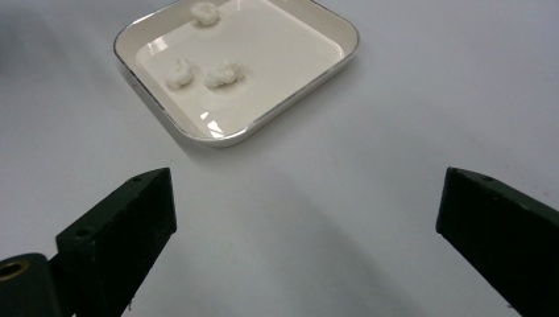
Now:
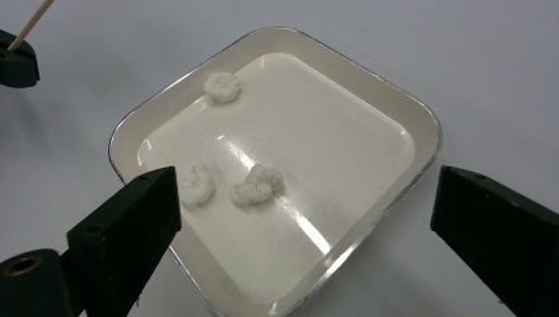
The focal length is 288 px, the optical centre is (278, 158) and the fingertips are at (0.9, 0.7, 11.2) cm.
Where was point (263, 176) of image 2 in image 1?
[228, 65]
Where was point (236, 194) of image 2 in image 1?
[208, 76]
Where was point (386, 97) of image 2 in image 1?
[325, 21]
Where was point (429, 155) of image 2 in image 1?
[348, 52]
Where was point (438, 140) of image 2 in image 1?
[356, 43]
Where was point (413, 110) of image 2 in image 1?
[342, 28]
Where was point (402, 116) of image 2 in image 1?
[336, 35]
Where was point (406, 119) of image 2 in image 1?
[338, 37]
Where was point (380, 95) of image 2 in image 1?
[321, 21]
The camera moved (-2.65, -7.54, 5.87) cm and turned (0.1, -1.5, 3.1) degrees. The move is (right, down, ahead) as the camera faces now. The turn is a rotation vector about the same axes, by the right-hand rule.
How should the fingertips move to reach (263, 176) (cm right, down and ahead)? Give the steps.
Same point in image 1: (228, 65)
Lens distortion: small
Corrected for the turn = (228, 65) rotated by (-0.1, 1.5, -3.1) degrees = (231, 69)
Parallax in y = 69 - 176 = -107 px
Pixels from centre = 69 - 158 = -89 px
Depth = (focal length * move down - pixels from centre * move ahead) / parallax = (288 * (-7.54) - (-89) * 5.87) / (-107) = (-2171.52 - (-522.43)) / (-107) = -1649.09 / (-107) = 15.4 cm
Right of the camera = (x - centre x) * depth / focal length = (263 - 278) * 15.4 / 288 = -0.8 cm
Down from the camera = (y - centre y) * depth / focal length = (176 - 158) * 15.4 / 288 = 1.0 cm
Offset = (right, down, depth) - fingertips = (-0.8, 1.0, 15.4) - (0.9, 0.7, 11.2) = (-1.7, 0.3, 4.2) cm
Would closing now pinch that exact spot? no
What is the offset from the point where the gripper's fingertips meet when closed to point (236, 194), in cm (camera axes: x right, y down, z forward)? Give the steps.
Same point in image 1: (208, 76)
Lens distortion: small
Corrected for the turn = (208, 76) rotated by (-0.1, 1.5, -3.1) degrees = (212, 81)
Parallax in y = 81 - 194 = -113 px
Pixels from centre = 81 - 158 = -77 px
Depth = (focal length * move down - pixels from centre * move ahead) / parallax = (288 * (-7.54) - (-77) * 5.87) / (-113) = (-2171.52 - (-451.99)) / (-113) = -1719.53 / (-113) = 15.2 cm
Right of the camera = (x - centre x) * depth / focal length = (236 - 278) * 15.2 / 288 = -2.2 cm
Down from the camera = (y - centre y) * depth / focal length = (194 - 158) * 15.2 / 288 = 1.9 cm
Offset = (right, down, depth) - fingertips = (-2.2, 1.9, 15.2) - (0.9, 0.7, 11.2) = (-3.1, 1.2, 4.0) cm
Would closing now pinch that exact spot? no
